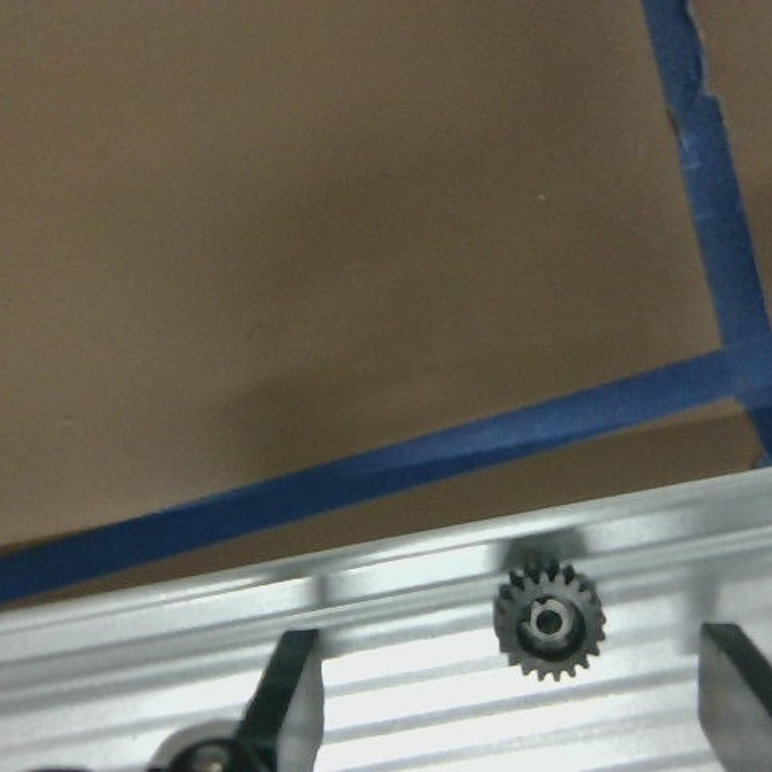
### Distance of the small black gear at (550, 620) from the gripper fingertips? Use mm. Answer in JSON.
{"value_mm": 20}

